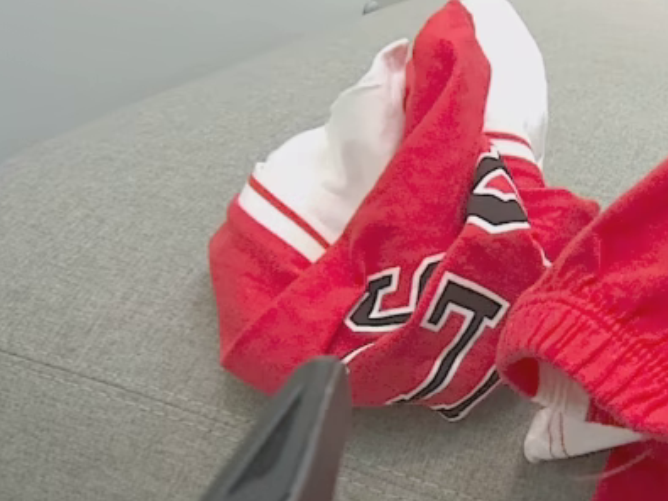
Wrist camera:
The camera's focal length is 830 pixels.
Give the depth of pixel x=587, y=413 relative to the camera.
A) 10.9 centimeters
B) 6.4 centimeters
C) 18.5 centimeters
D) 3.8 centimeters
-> C)
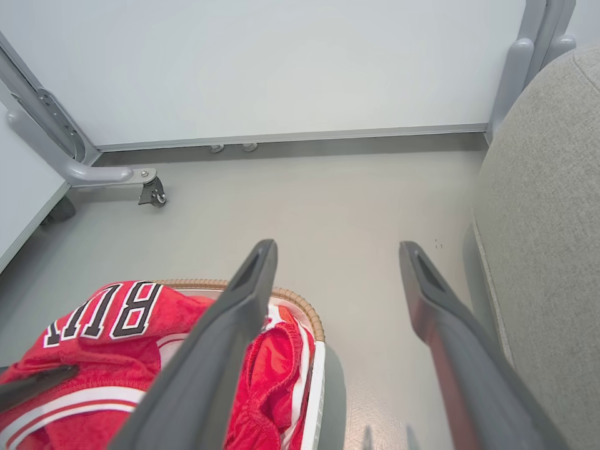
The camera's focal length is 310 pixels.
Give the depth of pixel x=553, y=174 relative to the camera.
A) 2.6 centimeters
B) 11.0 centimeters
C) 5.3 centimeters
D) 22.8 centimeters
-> D)
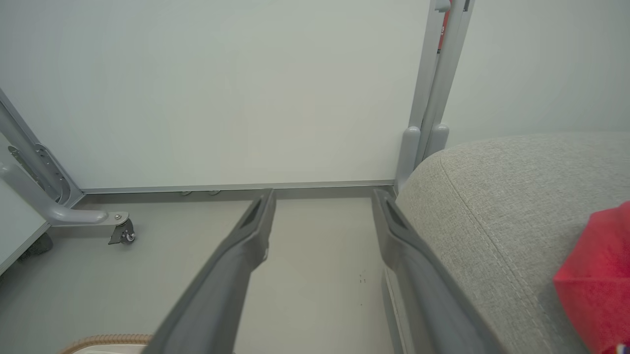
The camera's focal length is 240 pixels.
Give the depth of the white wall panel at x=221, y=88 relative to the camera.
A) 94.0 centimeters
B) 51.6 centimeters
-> B)
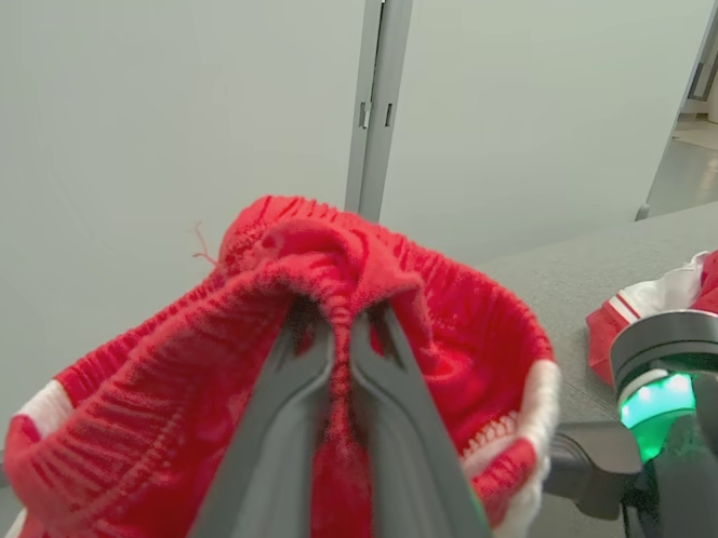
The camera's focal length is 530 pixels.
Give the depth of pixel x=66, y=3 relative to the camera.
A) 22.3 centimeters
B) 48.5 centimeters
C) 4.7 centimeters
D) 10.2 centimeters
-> B)
